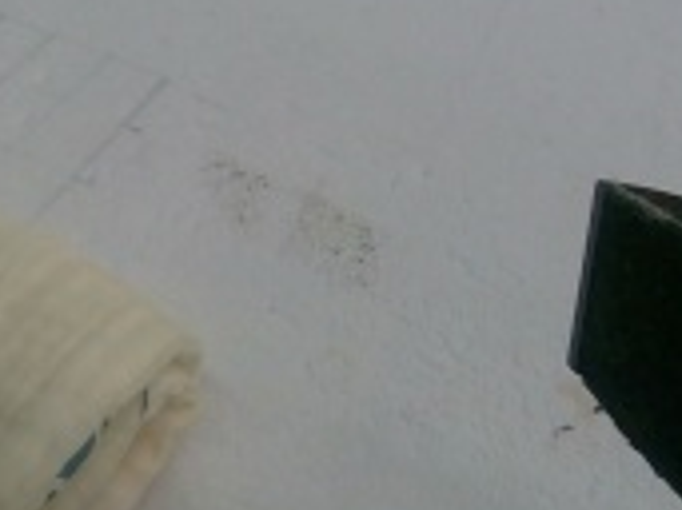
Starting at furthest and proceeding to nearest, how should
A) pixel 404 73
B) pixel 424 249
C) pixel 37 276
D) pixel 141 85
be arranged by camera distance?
pixel 404 73 > pixel 141 85 > pixel 424 249 > pixel 37 276

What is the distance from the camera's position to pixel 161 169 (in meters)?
0.217

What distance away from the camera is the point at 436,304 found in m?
0.205

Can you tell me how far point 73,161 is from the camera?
0.213 metres

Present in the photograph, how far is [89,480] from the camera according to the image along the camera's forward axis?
142 millimetres

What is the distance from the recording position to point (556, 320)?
209 mm

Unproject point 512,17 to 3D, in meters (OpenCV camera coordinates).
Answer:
(0.054, -0.078, 0.294)

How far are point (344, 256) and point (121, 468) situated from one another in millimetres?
79

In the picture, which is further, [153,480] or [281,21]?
[281,21]

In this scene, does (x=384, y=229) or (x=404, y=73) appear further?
(x=404, y=73)

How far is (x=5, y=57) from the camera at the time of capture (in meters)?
0.236

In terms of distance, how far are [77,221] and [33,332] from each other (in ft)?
0.183

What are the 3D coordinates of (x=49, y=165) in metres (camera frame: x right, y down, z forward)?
(-0.073, -0.023, 0.210)

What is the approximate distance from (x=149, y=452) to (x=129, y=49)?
13.5 centimetres

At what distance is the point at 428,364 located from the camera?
0.637ft

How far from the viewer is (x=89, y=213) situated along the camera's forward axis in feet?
0.666

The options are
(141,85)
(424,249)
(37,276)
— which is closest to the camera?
(37,276)

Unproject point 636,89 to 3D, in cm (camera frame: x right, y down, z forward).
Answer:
(8.6, -5.0, 27.8)

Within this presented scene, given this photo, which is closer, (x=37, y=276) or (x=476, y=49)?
(x=37, y=276)

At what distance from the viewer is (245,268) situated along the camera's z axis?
0.201m

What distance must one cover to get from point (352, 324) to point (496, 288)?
3.7 centimetres

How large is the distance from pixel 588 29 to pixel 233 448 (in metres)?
0.194
